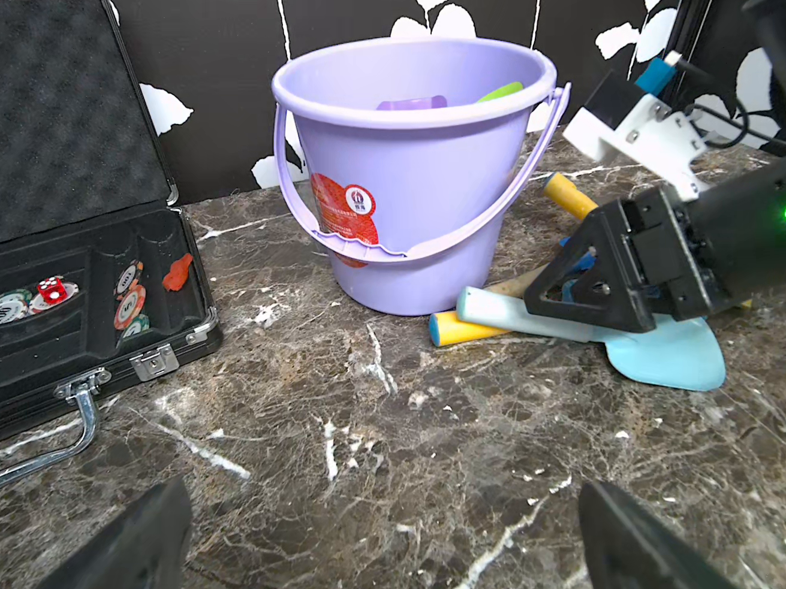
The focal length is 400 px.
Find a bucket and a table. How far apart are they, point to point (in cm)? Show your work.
Bucket: at (413, 190), depth ~ 26.7 cm
Table: at (378, 408), depth ~ 29.2 cm
Gap across the image ~ 14.5 cm
Depth gap = 29.2 - 26.7 = 2.5 cm
Straight-line distance = sqrt(gap across the image**2 + depth gap**2) = sqrt(14.5**2 + 2.5**2) = 14.7 cm
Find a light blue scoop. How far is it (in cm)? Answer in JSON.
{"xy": [668, 352], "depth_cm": 30.8}
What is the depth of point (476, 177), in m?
0.268
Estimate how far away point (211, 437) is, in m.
0.280
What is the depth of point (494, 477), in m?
0.251
